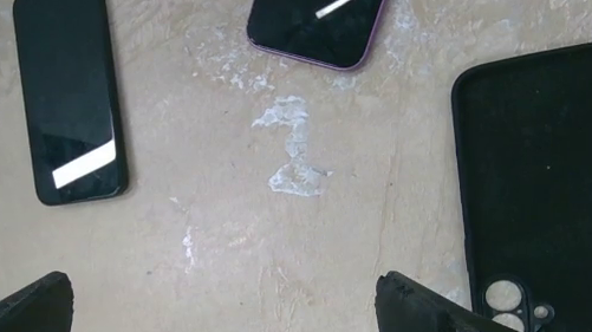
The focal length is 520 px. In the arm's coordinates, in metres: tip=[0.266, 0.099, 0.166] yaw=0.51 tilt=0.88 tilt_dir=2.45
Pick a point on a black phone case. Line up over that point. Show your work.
Black phone case: at (545, 109)
Where the gripper would land: (335, 234)
Gap right in the picture: about 0.101 m
Gap up in the picture: about 0.065 m
Picture right, in the arm's axes = (cos(yaw), sin(yaw)) = (cos(0.51), sin(0.51)) = (0.873, 0.488)
Picture up, in the arm's axes = (-sin(yaw), cos(yaw)) = (-0.488, 0.873)
Move = gap right * picture right + gap up * picture up = 0.101 * (0.873, 0.488) + 0.065 * (-0.488, 0.873) = (0.056, 0.106) m
New position = tip + move = (0.266, 0.099) + (0.056, 0.106) = (0.322, 0.205) m
Length of the move = sqrt(0.056^2 + 0.106^2) = 0.120 m
Lined up before the move (within 0.02 m)? 0.120 >= 0.02, so no
